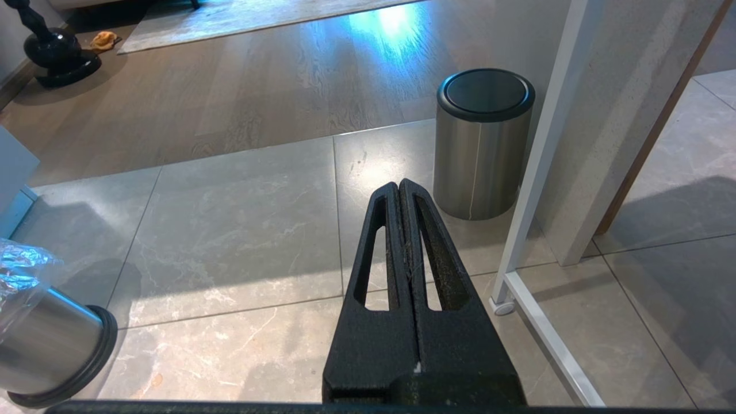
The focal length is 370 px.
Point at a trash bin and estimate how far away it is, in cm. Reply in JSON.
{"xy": [484, 95], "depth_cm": 78.5}
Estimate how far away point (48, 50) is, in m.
1.640
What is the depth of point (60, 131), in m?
1.449
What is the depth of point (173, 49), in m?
1.801
